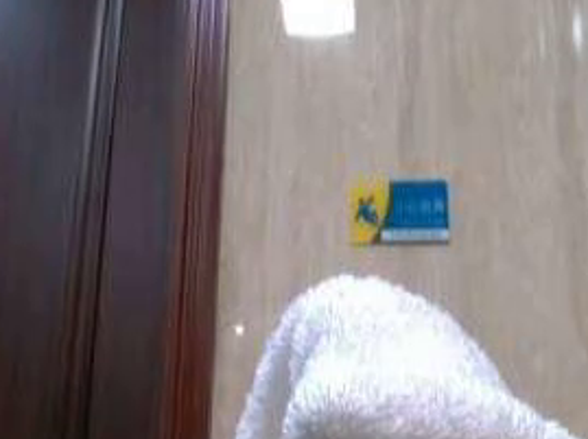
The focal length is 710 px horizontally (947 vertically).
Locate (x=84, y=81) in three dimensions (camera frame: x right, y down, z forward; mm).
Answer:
(-318, -155, 1110)

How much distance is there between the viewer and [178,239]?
889mm

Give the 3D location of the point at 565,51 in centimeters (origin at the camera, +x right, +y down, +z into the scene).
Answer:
(36.0, -16.7, 93.9)

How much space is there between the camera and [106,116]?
108.7 cm

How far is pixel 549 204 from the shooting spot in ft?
2.884

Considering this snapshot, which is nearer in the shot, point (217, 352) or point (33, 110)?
point (217, 352)

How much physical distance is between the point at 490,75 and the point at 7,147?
27.73 inches

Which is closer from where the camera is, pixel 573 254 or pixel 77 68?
pixel 573 254

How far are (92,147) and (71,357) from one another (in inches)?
9.39

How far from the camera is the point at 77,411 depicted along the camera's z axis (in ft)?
3.157

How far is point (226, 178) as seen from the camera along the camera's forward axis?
36.40 inches

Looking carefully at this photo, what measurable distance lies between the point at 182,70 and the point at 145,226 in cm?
18.1

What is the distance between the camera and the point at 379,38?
3.191 feet

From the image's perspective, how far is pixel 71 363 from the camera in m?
0.981

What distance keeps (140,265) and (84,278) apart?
8.2cm

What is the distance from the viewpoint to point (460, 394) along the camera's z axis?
0.183 metres

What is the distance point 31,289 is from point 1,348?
0.073m

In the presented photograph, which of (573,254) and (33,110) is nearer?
(573,254)

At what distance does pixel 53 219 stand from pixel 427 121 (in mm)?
542

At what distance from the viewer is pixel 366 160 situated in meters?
0.919

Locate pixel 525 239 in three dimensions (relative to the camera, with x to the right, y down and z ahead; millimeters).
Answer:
(286, 19, 868)
